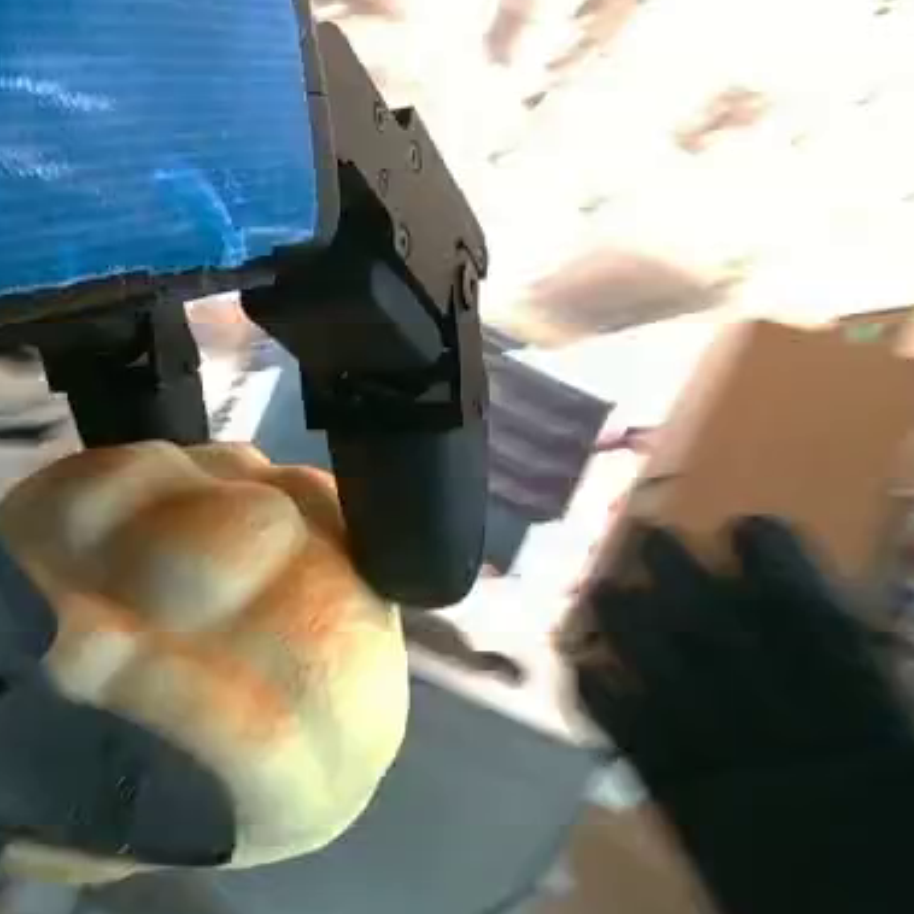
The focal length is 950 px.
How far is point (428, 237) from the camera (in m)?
0.108
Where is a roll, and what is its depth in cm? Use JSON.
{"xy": [196, 654], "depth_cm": 11.0}
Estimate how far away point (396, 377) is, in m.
0.116
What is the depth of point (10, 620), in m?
0.080
